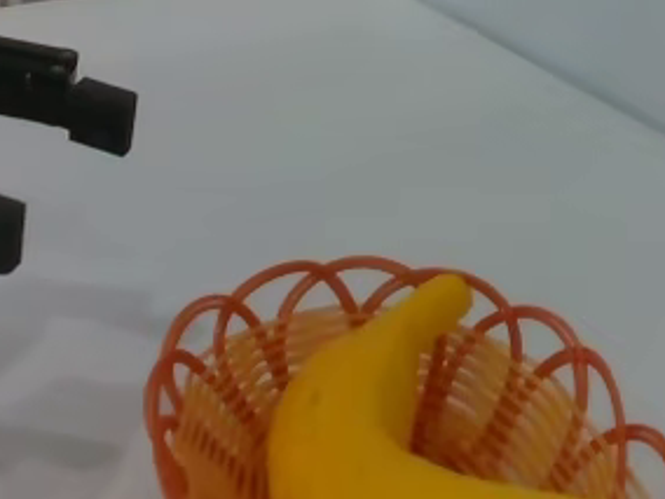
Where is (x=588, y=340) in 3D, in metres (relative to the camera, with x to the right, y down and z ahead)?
(0.083, 0.030, 0.466)

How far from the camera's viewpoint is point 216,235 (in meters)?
0.526

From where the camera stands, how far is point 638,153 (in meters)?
0.597

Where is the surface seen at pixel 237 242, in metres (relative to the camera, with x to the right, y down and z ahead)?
(-0.035, -0.003, 0.520)

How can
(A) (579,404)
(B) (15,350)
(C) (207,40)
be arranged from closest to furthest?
1. (A) (579,404)
2. (B) (15,350)
3. (C) (207,40)

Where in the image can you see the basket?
(186, 392)

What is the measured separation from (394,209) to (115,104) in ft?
0.545

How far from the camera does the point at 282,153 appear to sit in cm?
59.0

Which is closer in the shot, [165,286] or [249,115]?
[165,286]

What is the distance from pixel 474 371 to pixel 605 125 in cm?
24.8

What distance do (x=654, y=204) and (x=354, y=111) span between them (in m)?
0.147

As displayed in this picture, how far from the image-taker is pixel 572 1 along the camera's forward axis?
2.251 feet

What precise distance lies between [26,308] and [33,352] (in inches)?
1.09

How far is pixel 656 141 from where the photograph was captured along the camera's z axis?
610 millimetres

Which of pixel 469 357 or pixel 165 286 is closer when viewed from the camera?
pixel 469 357

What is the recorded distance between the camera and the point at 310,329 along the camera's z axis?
1.383 feet

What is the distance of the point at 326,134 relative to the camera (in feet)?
1.994

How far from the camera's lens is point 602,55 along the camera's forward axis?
2.208ft
